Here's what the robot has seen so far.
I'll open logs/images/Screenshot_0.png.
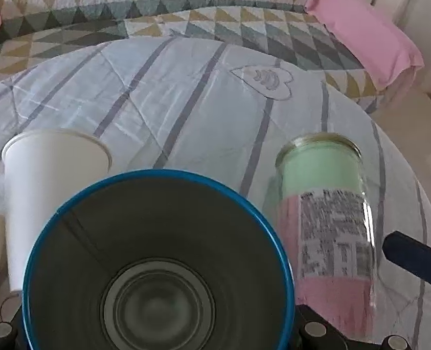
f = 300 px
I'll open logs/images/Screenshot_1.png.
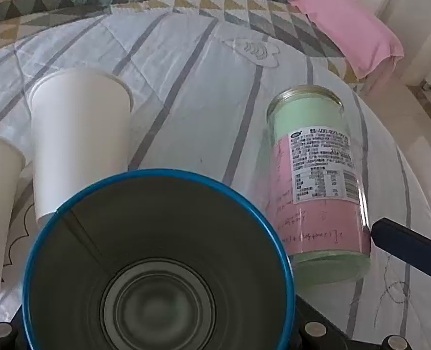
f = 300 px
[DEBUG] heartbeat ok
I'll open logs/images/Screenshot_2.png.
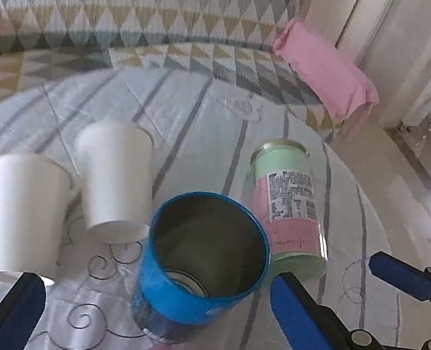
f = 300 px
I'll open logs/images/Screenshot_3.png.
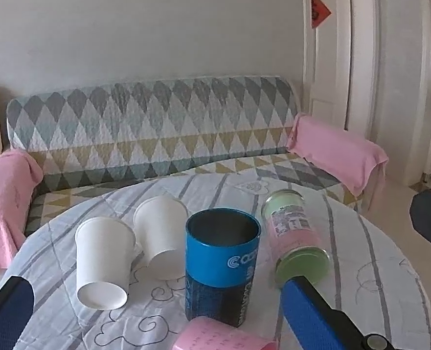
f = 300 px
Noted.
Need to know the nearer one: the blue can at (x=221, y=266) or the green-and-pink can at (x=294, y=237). The blue can
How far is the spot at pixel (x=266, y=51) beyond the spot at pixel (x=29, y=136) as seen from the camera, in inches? 24.5 inches
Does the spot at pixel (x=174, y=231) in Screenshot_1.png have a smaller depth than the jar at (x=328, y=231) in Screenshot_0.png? Yes
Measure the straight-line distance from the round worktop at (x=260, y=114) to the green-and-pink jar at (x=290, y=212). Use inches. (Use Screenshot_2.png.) 8.5 inches
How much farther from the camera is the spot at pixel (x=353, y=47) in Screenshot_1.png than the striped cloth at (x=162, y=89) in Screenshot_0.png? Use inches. 32.6 inches
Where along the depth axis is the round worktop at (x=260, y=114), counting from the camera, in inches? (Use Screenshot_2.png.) 16.9 inches
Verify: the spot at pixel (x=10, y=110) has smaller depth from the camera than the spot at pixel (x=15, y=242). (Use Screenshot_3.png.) No
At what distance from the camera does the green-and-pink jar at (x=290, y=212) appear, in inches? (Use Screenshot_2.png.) 9.7 inches
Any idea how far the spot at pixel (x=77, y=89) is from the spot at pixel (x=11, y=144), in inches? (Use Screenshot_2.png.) 4.9 inches
